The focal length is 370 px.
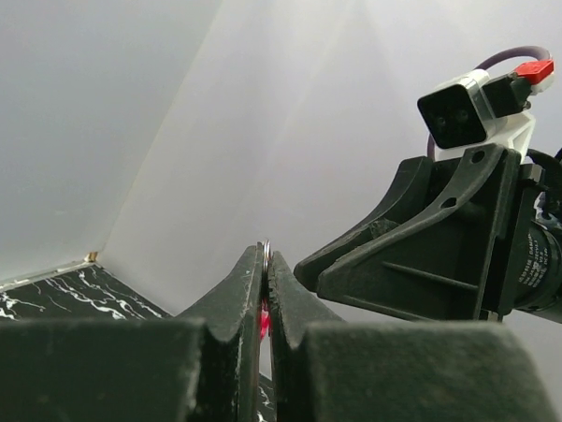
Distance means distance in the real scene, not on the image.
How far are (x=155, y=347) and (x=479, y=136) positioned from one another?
253 millimetres

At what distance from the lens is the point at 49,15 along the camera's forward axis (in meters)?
0.444

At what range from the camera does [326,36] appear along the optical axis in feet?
2.238

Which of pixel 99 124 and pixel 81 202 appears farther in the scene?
pixel 81 202

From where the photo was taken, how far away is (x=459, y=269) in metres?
0.196

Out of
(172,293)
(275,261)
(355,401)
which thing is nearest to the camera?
(355,401)

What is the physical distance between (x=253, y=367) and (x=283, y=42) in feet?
2.361

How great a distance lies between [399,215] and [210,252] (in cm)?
58.5

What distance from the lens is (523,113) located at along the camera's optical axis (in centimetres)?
23.0

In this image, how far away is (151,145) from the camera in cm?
78.1

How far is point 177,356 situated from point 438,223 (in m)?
0.187

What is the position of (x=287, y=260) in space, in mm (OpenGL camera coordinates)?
(12, -98, -727)

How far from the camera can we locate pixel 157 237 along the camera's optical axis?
2.584 ft

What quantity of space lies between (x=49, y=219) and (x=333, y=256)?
60.3cm

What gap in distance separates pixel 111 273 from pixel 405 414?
33.00 inches

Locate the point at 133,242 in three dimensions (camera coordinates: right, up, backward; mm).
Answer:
(-329, -71, -803)

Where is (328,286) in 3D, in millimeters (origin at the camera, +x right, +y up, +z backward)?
(22, -36, -174)

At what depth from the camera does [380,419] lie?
2.9 centimetres

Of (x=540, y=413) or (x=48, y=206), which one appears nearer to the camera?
(x=540, y=413)

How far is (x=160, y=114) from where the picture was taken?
754mm

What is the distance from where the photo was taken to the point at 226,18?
72.6 centimetres

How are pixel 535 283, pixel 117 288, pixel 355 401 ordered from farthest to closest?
pixel 117 288
pixel 535 283
pixel 355 401

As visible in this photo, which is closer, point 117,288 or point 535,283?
point 535,283
